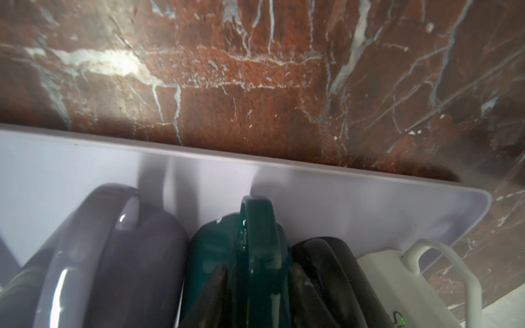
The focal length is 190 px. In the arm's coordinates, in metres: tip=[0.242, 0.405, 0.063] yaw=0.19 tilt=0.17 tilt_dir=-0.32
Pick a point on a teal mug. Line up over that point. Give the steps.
Teal mug: at (254, 305)
Spot straight below the gripper: (253, 270)
Offset right in the picture: about -0.002 m
Offset up in the picture: about 0.004 m
Picture right, in the arm's axes = (cos(yaw), sin(yaw)) = (cos(0.19), sin(0.19)) = (0.982, 0.189)
Picture up, in the arm's axes = (-sin(yaw), cos(yaw)) = (-0.189, 0.982)
Move = offset right * picture right + offset up * picture up = -0.002 * (0.982, 0.189) + 0.004 * (-0.189, 0.982) = (-0.003, 0.004) m
Goal = tip + move = (0.242, 0.405) + (-0.003, 0.004) = (0.239, 0.409) m
Length of the move = sqrt((-0.003)^2 + 0.004^2) = 0.005 m
Already lined up (within 0.02 m)? 0.005 < 0.02, so yes
